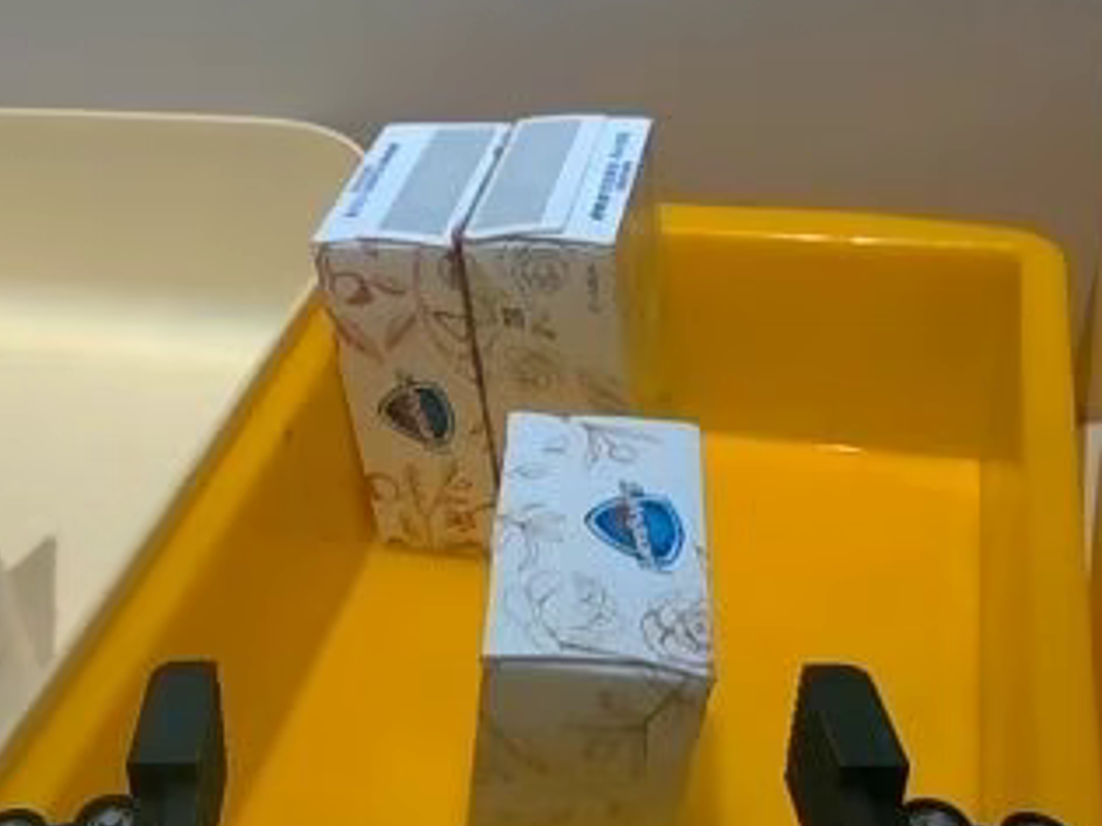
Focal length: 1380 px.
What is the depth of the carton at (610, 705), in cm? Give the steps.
True span ≈ 3.4 cm
Edges: (482, 693), (702, 714)
Apparent span = √((702 − 482)² + (714 − 693)²) = 221 px
Depth = focal length × true span / apparent span = 1380 × 3.4 / 221 = 21.2 cm
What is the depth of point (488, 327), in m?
0.321
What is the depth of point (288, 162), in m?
0.431
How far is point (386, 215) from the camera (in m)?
0.322
